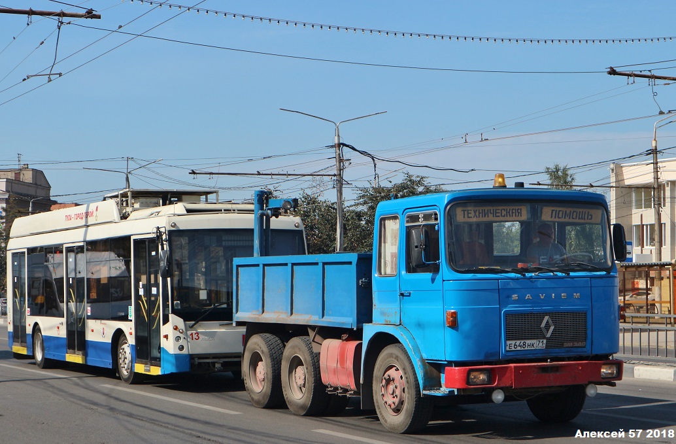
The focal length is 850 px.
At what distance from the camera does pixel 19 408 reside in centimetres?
1220

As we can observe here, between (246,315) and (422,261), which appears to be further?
(246,315)

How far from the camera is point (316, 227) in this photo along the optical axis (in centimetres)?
4212

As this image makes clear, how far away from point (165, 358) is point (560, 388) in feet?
22.9

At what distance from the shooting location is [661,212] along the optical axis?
2601 inches

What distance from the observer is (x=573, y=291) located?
9.00m

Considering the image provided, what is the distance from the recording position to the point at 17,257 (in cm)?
2069

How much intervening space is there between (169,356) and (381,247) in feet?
17.6

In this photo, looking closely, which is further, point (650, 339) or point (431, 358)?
point (650, 339)

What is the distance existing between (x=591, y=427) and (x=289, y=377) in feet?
12.9

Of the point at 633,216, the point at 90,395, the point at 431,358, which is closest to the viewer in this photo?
the point at 431,358

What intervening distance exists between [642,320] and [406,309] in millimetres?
24143

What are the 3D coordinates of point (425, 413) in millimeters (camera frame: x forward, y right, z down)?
(9031, 922, 2024)

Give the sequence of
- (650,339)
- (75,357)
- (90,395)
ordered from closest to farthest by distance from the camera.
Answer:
(90,395)
(75,357)
(650,339)

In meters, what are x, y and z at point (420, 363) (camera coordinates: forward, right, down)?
(8.83, 0.85, 1.47)

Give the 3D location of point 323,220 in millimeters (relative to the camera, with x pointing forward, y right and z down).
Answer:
(41906, -721, -64)

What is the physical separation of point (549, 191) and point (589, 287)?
1111mm

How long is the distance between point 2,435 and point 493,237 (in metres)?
6.02

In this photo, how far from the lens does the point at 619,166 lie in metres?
69.1

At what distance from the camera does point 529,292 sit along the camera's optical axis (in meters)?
8.80

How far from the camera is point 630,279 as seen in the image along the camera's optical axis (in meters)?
36.0

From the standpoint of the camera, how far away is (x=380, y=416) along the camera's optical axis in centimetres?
951
